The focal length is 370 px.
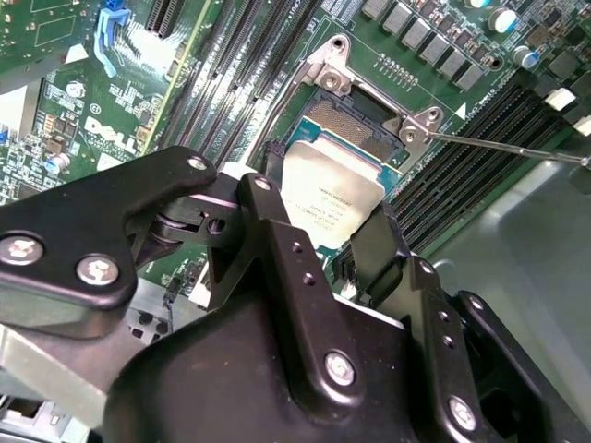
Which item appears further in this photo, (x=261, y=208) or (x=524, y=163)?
(x=524, y=163)

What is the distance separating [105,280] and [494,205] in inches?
7.92

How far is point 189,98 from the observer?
17.0 centimetres

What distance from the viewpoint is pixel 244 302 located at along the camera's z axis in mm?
74

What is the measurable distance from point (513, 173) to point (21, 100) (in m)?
0.242

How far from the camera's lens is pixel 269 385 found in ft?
0.198

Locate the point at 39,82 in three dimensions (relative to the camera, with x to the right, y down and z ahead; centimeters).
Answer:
(-11.9, -6.4, 16.8)

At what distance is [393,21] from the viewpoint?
0.475 feet

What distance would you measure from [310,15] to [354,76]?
3.1cm

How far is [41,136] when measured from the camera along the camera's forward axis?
18.8 centimetres

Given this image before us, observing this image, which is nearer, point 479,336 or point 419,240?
point 479,336

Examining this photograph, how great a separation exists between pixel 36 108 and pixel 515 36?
0.222 meters

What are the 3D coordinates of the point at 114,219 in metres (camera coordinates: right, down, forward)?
(-0.036, 0.000, 0.072)

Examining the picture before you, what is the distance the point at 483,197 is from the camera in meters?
0.193

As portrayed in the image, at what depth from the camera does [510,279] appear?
175 mm

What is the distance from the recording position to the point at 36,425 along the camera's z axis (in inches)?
8.37

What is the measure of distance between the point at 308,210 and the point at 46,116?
0.465 feet

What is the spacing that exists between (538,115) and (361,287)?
0.386 ft

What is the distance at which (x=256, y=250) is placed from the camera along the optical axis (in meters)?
0.089

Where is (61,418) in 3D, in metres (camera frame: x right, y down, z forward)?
(-0.142, 0.122, 0.220)

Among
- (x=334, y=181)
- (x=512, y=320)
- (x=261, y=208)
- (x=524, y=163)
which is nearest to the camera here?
(x=261, y=208)

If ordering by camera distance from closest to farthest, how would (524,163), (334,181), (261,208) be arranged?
(261,208)
(334,181)
(524,163)

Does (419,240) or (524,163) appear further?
(419,240)
